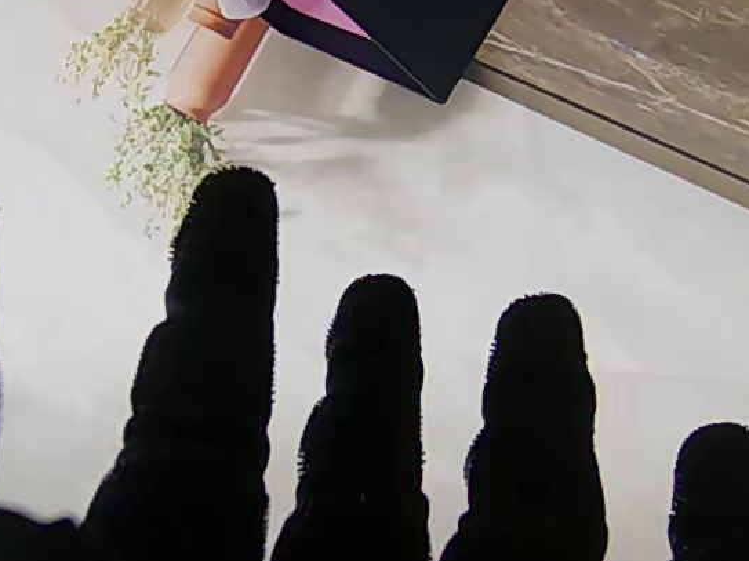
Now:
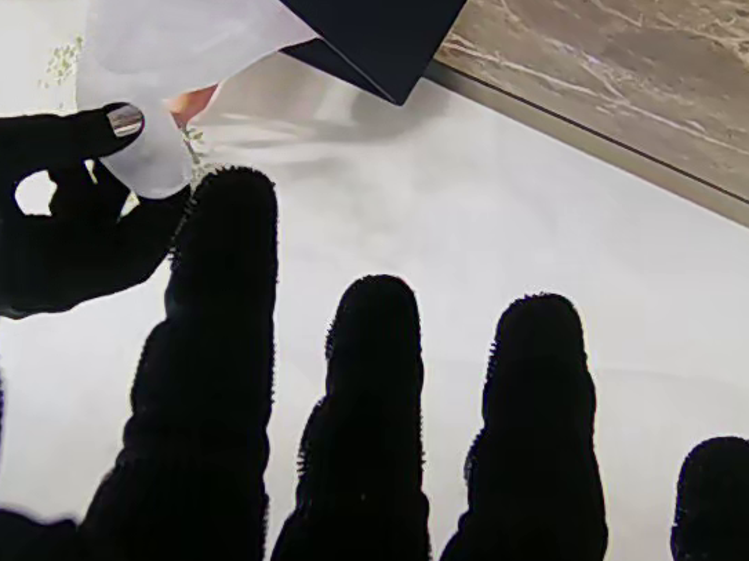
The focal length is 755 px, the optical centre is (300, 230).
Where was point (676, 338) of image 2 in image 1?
[715, 341]
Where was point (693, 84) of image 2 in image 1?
out of view
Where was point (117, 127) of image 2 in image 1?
moved
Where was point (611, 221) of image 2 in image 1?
[647, 220]
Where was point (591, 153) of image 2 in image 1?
[625, 151]
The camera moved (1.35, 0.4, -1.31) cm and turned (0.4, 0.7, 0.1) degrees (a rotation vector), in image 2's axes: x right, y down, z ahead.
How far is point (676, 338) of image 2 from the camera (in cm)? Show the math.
In image 1: (715, 341)
Lens distortion: small
Corrected for the turn = (715, 341) rotated by (-0.4, -0.7, -0.1) degrees = (704, 345)
Disparity in x = 704 - 676 = 28 px
Pixels from centre = 704 - 300 = 404 px
Depth = (focal length · move right - pixels from centre · move ahead) / disparity = (755 · 1.35 - 404 · (-1.31)) / 28 = (1019.25 - (-529.24)) / 28 = 1548.49 / 28 = 55.3 cm
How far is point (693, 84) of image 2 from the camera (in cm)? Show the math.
In image 1: out of view, so can't triangulate
Depth by eye ≈ 35.0 cm
